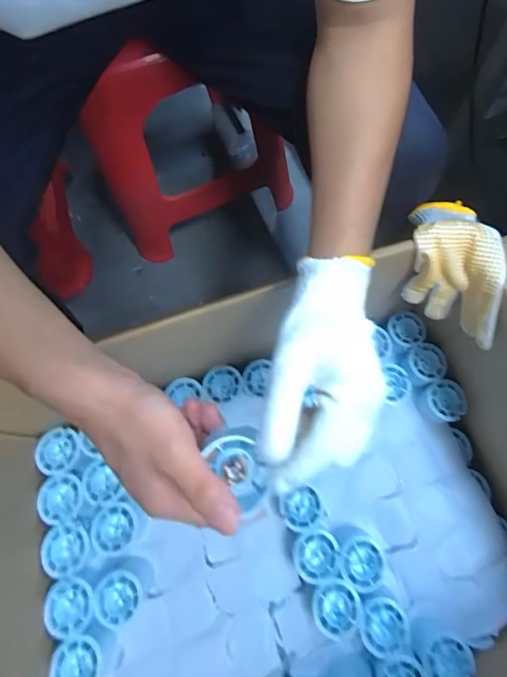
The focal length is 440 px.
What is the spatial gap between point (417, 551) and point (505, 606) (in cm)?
12.8

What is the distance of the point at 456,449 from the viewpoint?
2.173 ft

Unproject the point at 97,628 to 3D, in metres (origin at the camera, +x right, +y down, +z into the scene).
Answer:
(-0.172, 0.318, 0.619)

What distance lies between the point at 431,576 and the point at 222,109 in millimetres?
1030

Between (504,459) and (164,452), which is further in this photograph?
(504,459)

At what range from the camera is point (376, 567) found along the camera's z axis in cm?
59.5

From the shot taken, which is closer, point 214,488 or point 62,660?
point 214,488

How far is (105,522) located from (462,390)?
1.653 feet

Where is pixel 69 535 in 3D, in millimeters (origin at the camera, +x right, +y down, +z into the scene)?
(-219, 226, 636)

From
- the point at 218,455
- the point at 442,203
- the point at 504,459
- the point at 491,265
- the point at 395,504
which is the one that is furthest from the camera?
the point at 395,504

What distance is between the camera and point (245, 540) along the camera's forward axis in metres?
0.65

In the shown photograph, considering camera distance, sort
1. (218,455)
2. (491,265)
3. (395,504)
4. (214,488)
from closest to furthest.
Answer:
(214,488)
(218,455)
(491,265)
(395,504)

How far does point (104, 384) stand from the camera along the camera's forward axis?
31.7 cm

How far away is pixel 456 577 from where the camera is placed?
0.63m

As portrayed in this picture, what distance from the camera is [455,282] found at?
0.47 m

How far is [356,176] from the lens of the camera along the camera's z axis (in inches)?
12.62

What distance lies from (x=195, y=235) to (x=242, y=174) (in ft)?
0.72

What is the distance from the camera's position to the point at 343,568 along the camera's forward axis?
1.970 feet

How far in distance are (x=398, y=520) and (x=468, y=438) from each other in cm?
15.5

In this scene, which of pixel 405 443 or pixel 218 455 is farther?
pixel 405 443

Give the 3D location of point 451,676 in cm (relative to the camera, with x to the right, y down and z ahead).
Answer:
(23.0, 36.8, 57.0)

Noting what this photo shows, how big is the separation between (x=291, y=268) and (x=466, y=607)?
596 mm

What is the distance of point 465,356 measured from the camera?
593 mm
